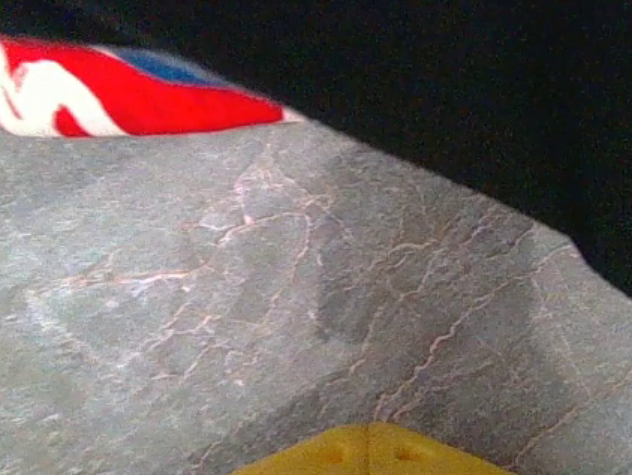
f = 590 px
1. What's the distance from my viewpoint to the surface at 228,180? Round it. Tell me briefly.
Estimated at 15cm.
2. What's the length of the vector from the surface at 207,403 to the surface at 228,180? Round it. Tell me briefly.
Straight line: 6cm.
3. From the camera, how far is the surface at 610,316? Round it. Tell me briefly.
13cm.
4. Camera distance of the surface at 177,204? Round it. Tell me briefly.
Around 15cm.
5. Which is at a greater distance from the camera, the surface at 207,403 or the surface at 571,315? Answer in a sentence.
The surface at 207,403 is further.
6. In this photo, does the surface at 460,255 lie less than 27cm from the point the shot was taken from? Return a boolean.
True
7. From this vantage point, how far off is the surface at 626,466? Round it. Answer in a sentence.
The camera is 14cm from the surface at 626,466.
